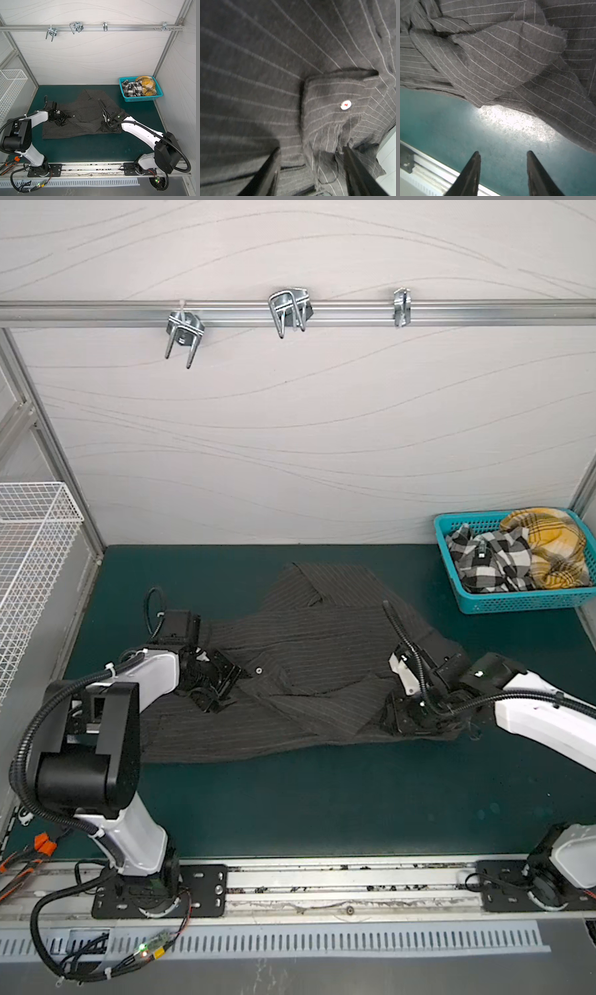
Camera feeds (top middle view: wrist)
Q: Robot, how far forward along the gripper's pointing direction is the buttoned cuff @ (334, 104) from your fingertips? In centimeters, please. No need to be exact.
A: 3
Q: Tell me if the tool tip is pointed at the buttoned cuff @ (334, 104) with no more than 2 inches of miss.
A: Yes
